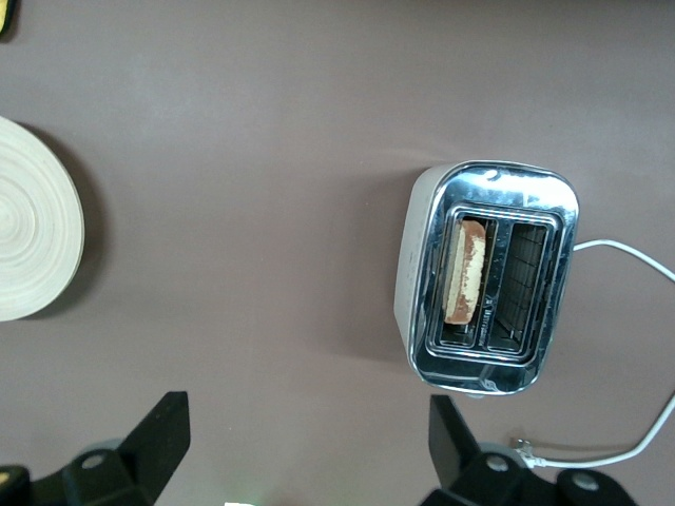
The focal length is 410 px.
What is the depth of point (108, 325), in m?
0.638
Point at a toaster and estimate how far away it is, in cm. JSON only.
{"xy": [523, 206], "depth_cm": 40.6}
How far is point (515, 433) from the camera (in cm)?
65.2
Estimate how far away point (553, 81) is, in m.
0.555
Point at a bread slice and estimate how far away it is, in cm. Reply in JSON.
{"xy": [467, 242], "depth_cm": 38.5}
